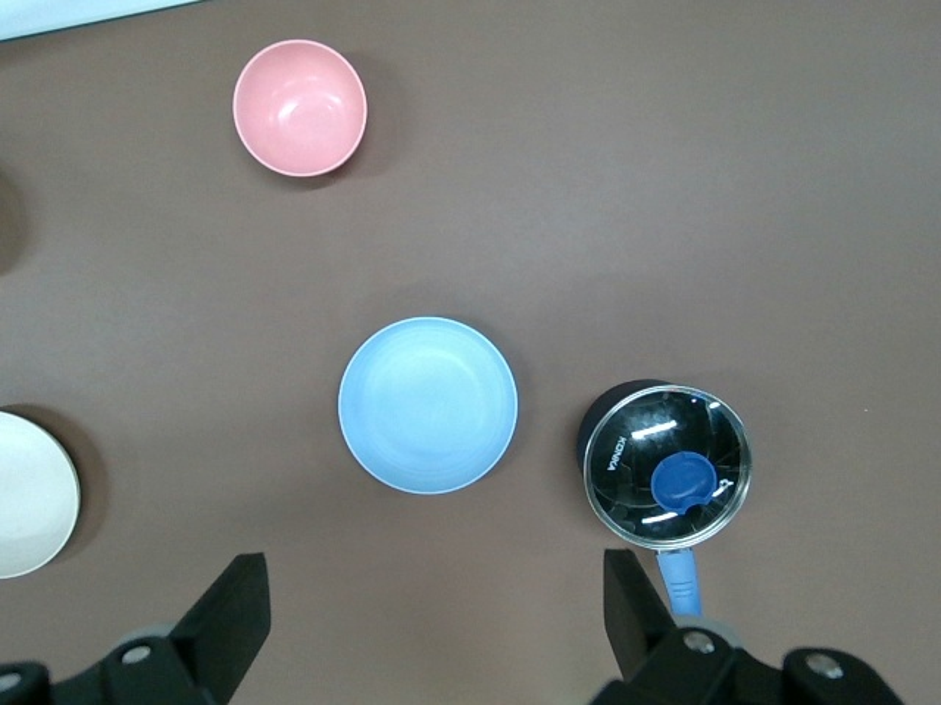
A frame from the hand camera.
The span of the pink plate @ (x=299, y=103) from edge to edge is 13.8 cm.
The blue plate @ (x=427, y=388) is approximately 20.0 cm in width.
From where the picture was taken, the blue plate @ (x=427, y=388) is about 65.5 cm away.
